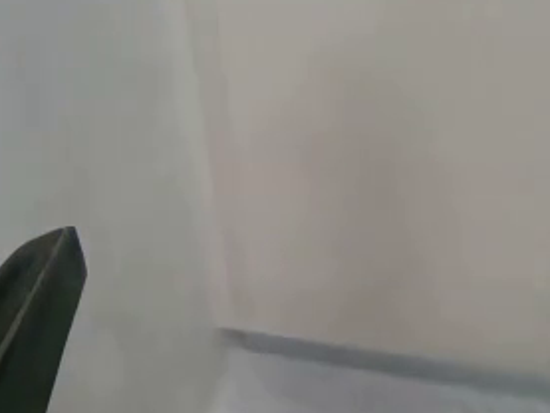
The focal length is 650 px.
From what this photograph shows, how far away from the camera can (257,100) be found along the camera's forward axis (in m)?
0.64

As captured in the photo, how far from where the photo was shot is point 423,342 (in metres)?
0.80

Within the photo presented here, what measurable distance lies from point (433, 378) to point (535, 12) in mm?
550

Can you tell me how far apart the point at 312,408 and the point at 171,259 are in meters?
0.35

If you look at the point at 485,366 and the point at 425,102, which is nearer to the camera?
the point at 425,102

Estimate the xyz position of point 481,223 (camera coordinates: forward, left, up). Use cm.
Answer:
(66.9, -20.8, -1.8)

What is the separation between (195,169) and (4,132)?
300 millimetres

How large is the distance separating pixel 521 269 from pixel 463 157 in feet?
0.51

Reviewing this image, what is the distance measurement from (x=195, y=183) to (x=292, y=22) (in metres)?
0.21

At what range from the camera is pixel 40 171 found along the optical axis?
45.3 centimetres

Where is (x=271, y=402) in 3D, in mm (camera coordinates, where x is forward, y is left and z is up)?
(894, 10, -274)

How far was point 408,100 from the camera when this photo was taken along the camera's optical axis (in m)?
0.60

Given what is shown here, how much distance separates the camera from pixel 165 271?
26.32 inches

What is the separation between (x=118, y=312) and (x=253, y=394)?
1.247 ft

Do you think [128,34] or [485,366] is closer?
[128,34]

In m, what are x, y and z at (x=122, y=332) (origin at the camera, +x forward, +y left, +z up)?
(0.592, 0.143, -0.116)

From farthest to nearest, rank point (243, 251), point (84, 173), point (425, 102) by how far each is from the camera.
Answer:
point (243, 251) > point (425, 102) > point (84, 173)

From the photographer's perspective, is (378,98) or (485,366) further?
(485,366)

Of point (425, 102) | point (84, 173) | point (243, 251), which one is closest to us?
point (84, 173)

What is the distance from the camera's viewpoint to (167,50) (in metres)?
0.61

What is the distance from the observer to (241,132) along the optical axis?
0.67 m

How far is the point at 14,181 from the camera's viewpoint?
42.9 cm

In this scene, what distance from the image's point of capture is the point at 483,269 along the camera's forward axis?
0.70 meters
